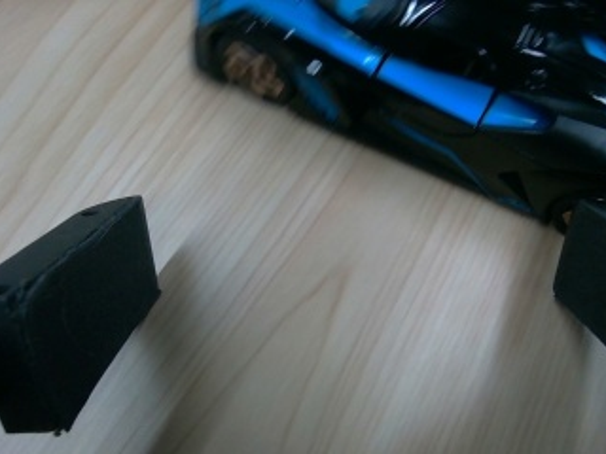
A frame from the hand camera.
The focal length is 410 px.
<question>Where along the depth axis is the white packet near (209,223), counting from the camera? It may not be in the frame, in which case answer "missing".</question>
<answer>missing</answer>
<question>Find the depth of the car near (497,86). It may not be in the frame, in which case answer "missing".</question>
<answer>0.082 meters.</answer>
